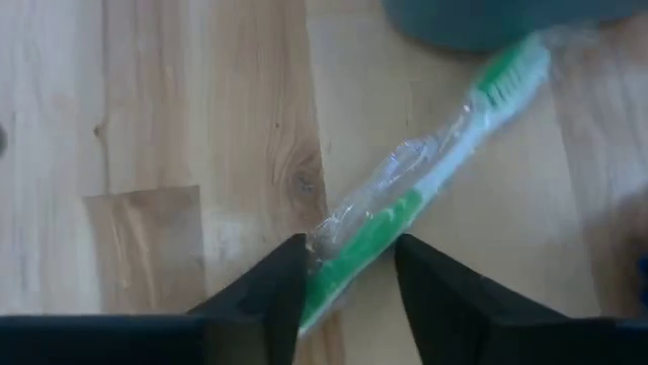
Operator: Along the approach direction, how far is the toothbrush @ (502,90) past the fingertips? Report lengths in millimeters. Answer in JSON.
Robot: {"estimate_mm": 25}
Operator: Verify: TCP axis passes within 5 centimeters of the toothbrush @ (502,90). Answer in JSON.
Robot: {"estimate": false}
